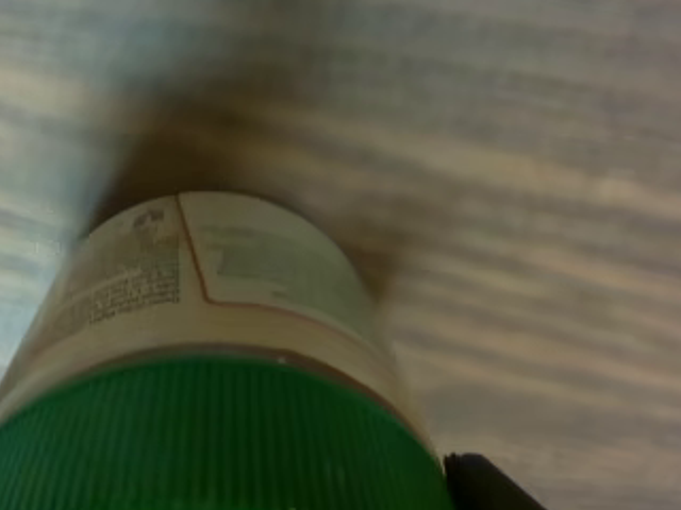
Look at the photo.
viewer distance to the spot at pixel (275, 419): 3 inches
depth to the spot at pixel (301, 264): 4 inches
the spot at pixel (179, 111) depth: 5 inches
foreground pick, the spot at pixel (179, 162) vs the spot at pixel (648, 502): the spot at pixel (179, 162)
lens-to-spot at pixel (543, 451) distance: 7 inches
est. distance the spot at pixel (179, 111) to the spot at pixel (301, 200): 1 inch
viewer distance to the spot at pixel (301, 200): 5 inches
the spot at pixel (648, 502) / the spot at pixel (275, 419) distance: 6 inches
